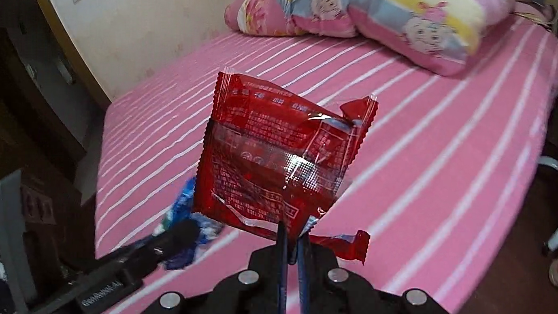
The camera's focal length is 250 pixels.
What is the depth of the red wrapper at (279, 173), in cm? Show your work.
True size ~ 7.9 cm
Endpoints: (267, 237), (296, 95)
Apparent size = sqrt((296 - 267)**2 + (237 - 95)**2) = 145 px
Distance from the camera = focal length * true size / apparent size = 250 * 7.9 / 145 = 13.6 cm
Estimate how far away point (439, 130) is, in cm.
34.2
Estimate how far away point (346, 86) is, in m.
0.498
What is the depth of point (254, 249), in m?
0.310
